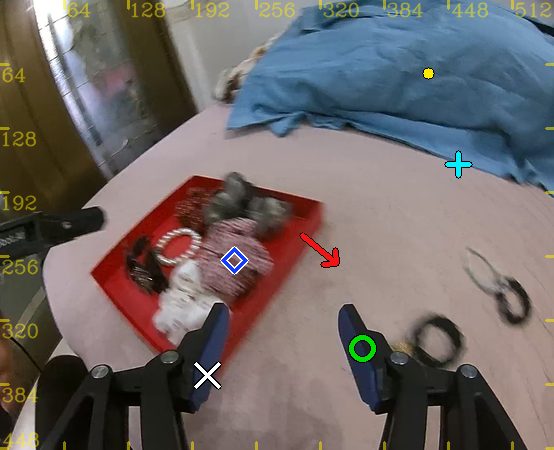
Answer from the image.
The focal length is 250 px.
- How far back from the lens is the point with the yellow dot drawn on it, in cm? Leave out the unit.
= 34.5
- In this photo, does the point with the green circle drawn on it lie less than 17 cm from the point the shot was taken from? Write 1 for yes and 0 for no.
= 1
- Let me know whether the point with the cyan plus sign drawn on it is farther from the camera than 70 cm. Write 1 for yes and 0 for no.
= 0
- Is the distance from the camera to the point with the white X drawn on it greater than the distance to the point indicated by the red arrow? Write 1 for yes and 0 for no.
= 0
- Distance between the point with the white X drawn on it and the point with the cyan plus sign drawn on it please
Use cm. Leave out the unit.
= 47.8
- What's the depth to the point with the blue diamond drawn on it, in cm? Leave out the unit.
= 21.9
